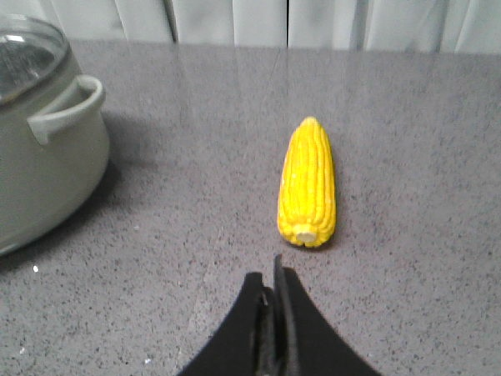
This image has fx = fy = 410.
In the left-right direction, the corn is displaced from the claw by 3.2cm to the right.
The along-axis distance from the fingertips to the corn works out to 22.8cm.
